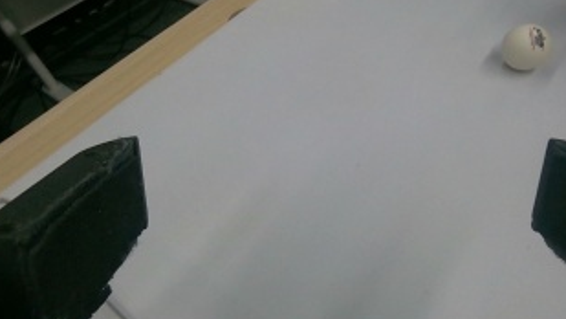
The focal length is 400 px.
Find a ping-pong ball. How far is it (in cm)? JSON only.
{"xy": [526, 46], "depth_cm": 32.9}
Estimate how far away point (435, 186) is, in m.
0.289
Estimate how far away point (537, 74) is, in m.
0.352
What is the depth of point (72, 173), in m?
0.067
